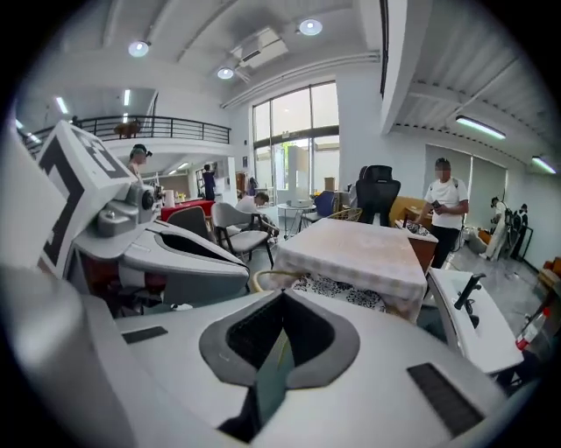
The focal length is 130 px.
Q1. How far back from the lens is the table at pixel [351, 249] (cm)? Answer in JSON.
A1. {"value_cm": 57}

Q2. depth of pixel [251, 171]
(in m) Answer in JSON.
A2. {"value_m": 5.09}

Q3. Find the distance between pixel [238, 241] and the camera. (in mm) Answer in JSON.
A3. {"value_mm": 1192}

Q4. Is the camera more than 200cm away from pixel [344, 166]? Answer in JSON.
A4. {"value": true}

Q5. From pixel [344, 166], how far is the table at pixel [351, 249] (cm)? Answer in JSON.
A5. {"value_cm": 375}

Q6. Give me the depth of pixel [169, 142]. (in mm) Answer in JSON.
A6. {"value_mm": 3048}

